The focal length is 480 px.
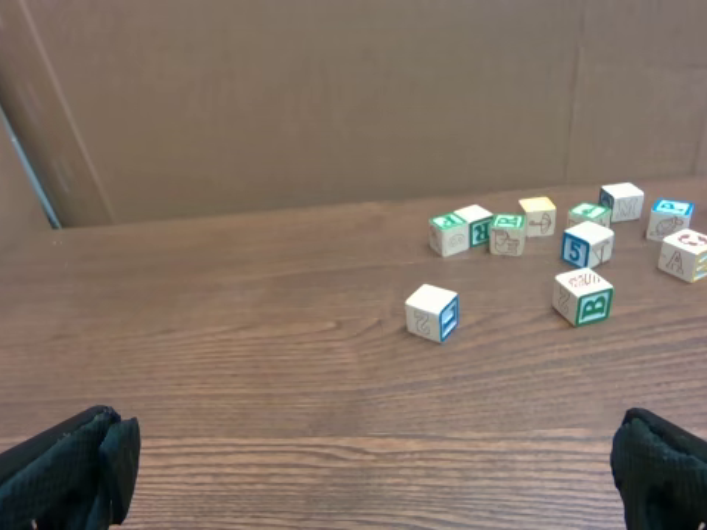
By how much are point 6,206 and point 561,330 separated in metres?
0.753

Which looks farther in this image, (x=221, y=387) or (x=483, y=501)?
(x=221, y=387)

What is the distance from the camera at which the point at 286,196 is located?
0.673m

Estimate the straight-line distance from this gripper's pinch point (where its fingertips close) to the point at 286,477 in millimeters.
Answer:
214

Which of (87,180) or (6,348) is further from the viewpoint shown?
(87,180)

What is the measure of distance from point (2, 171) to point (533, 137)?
2.408ft

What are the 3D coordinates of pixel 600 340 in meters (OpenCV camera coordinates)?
(0.181, 0.056, 0.347)

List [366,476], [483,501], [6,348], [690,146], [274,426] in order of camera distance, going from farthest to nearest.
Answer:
[690,146], [6,348], [274,426], [366,476], [483,501]

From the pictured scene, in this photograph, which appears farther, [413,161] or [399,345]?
[413,161]

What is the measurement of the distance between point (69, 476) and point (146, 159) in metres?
0.680

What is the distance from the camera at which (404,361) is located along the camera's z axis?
35.8 centimetres

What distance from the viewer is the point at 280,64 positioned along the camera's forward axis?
58.2 cm

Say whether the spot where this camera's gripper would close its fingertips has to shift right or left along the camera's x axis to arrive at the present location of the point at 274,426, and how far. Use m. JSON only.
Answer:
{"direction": "left", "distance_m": 0.052}

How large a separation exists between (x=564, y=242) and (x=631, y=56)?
24.9 centimetres

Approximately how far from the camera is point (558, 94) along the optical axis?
1.794 feet

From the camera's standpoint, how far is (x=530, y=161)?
1.935ft

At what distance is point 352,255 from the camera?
511mm

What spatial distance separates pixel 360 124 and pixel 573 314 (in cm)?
36.0

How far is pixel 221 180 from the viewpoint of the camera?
679mm

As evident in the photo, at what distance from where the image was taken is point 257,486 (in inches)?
11.09

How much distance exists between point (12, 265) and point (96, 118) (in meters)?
0.227

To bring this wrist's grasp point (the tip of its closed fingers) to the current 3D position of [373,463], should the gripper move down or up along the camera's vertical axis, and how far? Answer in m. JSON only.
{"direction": "down", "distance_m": 0.085}

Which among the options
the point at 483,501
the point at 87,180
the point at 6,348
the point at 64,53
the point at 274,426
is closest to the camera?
the point at 483,501

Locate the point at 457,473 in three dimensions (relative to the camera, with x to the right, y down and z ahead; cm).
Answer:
(5.9, 11.9, 27.2)

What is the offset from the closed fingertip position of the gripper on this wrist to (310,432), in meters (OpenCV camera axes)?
(-0.028, 0.075, 0.216)

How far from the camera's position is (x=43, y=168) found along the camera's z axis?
0.728 meters

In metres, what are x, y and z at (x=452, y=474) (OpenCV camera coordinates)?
(0.057, 0.120, 0.271)
